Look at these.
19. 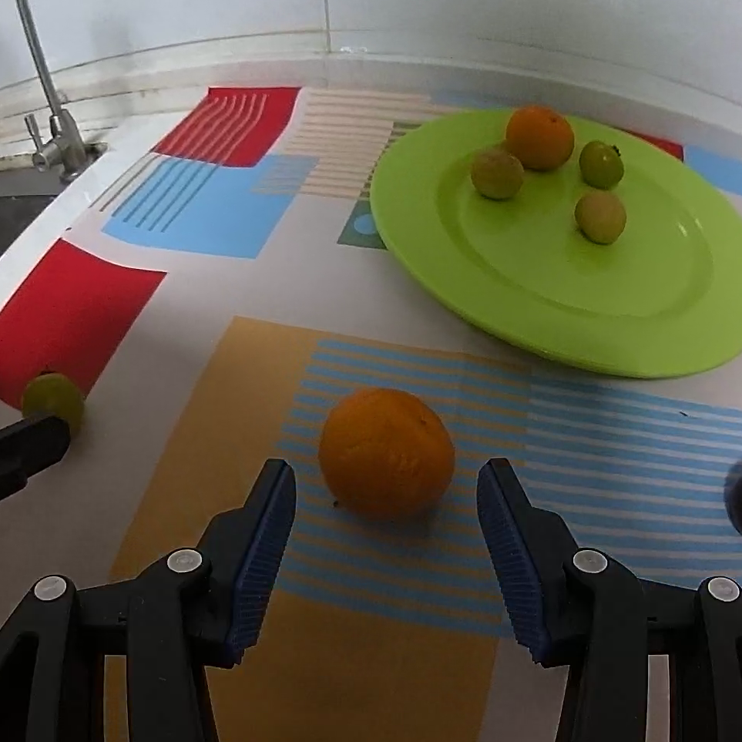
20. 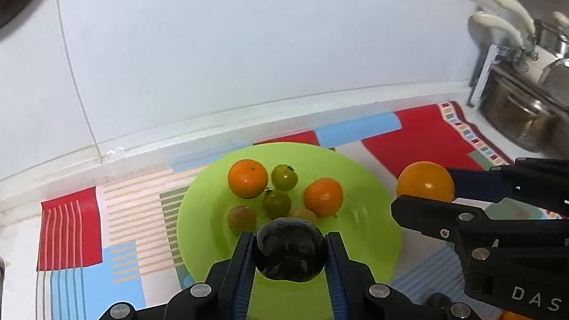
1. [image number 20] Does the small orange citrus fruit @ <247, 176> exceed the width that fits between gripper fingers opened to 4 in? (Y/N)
N
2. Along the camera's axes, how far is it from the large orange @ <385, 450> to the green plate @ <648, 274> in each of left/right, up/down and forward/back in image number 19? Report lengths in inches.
right by 5.1, up by 2.4, forward by 3.3
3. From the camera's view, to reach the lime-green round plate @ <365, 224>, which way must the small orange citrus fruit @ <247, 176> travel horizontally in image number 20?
right
